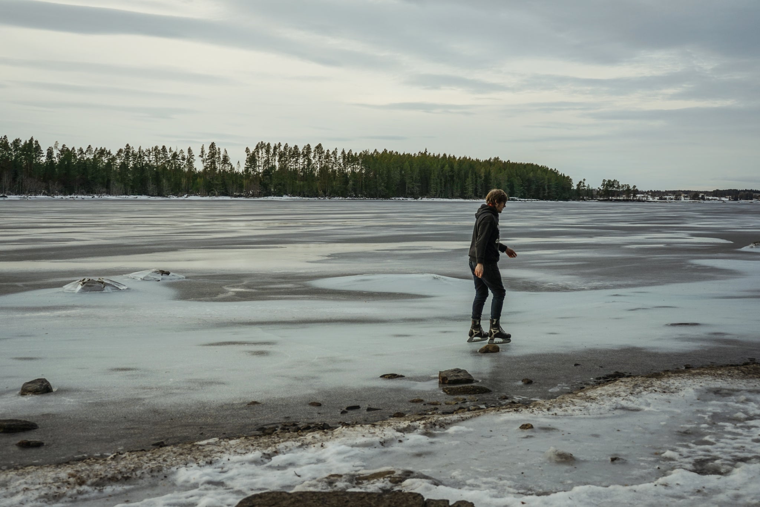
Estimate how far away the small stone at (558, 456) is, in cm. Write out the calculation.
Edges: (545, 452), (574, 461)
Real size ≈ 19.7 cm
Size in pixels = √((574 - 545)² + (461 - 452)²) = 30 px
Focal length ≈ 660 px
Distance = focal length · real size / size in pixels = 660 · 19.7 / 30 = 433.4 cm
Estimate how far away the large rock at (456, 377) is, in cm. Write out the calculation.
Edges: (438, 380), (474, 378)
Real size ≈ 33.7 cm
Size in pixels = √((474 - 438)² + (380 - 378)²) = 36 px
Distance = focal length · real size / size in pixels = 660 · 33.7 / 36 = 617.8 cm
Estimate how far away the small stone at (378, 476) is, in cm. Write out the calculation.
Edges: (356, 479), (395, 471)
Real size ≈ 24.7 cm
Size in pixels = √((395 - 356)² + (479 - 471)²) = 40 px
Distance = focal length · real size / size in pixels = 660 · 24.7 / 40 = 407.6 cm
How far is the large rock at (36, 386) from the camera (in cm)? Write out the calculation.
Edges: (19, 393), (52, 387)
Real size ≈ 29.6 cm
Size in pixels = √((52 - 19)² + (393 - 387)²) = 34 px
Distance = focal length · real size / size in pixels = 660 · 29.6 / 34 = 574.6 cm
